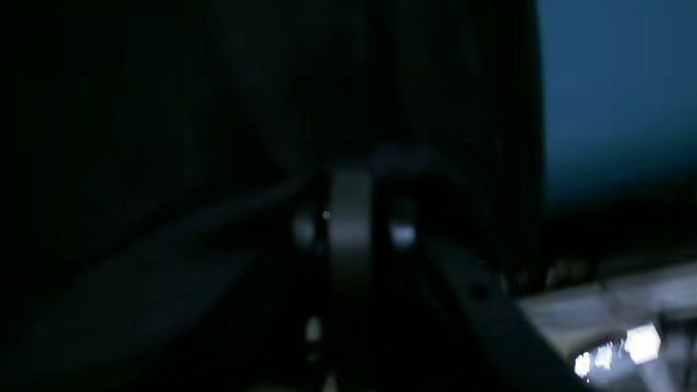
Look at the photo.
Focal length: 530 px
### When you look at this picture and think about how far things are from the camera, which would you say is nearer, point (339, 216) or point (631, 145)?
It's point (339, 216).

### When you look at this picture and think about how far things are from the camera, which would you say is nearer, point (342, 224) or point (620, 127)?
It's point (342, 224).

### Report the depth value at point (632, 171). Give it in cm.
Somewhere near 18.0 centimetres.

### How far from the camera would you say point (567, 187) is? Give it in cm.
Roughly 18.6 centimetres from the viewpoint.

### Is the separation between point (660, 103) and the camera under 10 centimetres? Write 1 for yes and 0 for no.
0

